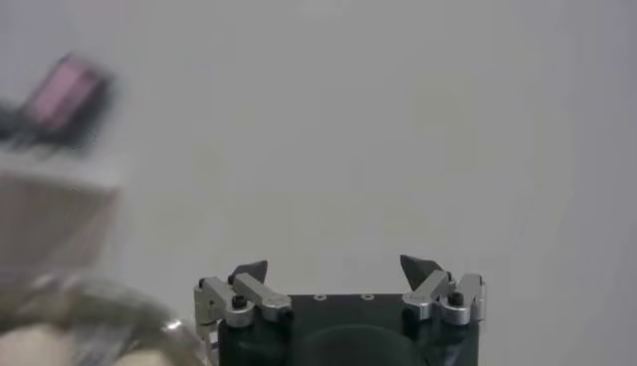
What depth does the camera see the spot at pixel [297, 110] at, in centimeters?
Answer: The spot at pixel [297, 110] sits about 68.6 cm away.
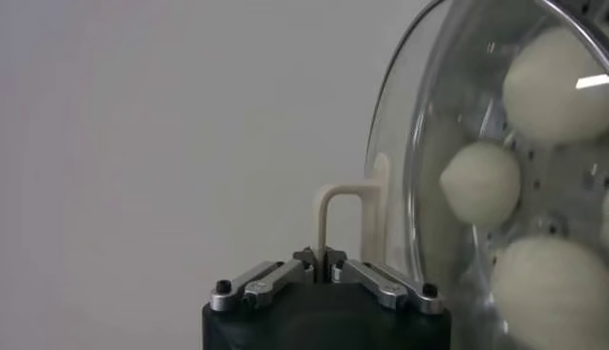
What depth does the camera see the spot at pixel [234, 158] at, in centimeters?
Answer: The spot at pixel [234, 158] sits about 53.0 cm away.
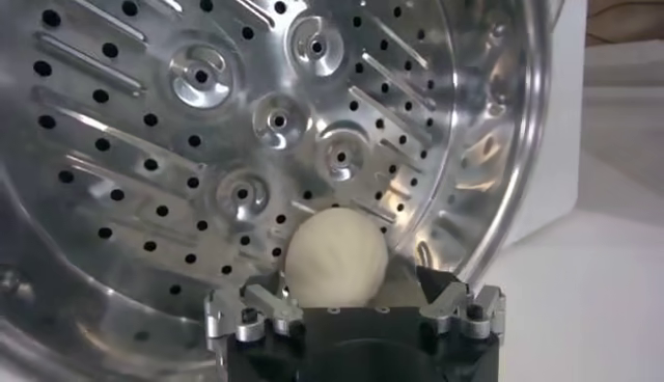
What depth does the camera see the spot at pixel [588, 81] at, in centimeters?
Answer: The spot at pixel [588, 81] sits about 107.8 cm away.
